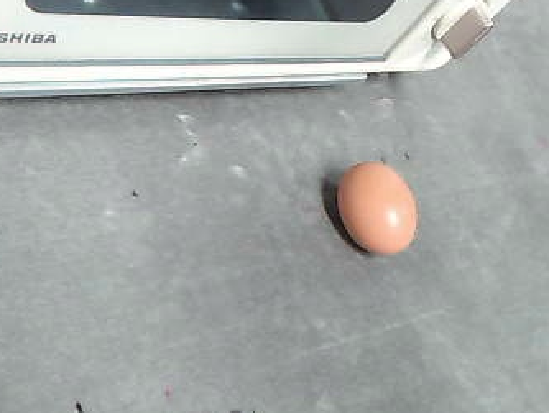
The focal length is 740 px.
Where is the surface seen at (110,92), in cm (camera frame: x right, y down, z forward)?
(-8.9, -6.2, 40.7)

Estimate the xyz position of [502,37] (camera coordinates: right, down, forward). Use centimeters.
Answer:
(20.0, -14.9, 68.9)

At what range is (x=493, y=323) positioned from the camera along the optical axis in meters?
0.486

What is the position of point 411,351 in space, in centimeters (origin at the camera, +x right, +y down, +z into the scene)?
(8.0, 8.4, 43.7)

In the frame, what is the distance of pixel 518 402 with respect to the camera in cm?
46.0

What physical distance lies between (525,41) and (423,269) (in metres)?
0.322

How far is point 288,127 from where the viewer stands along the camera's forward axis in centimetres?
48.5

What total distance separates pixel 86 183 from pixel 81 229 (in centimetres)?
2.8

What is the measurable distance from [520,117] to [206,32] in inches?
13.19

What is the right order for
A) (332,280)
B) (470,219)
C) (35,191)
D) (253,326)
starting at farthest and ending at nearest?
(470,219)
(332,280)
(253,326)
(35,191)

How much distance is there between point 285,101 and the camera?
49.6cm

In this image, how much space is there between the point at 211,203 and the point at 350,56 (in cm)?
14.4

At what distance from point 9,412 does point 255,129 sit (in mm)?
236

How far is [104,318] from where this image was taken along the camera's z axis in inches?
13.65

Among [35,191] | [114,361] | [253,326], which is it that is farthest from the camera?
[253,326]

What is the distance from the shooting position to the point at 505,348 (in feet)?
1.573

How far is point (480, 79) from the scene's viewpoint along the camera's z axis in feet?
2.076

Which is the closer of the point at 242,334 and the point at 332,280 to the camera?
the point at 242,334

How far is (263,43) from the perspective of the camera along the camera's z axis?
431mm

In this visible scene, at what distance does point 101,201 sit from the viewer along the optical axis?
1.248 ft

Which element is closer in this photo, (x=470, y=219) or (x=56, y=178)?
(x=56, y=178)

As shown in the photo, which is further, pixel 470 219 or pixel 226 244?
pixel 470 219

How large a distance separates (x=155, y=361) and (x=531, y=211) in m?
0.340
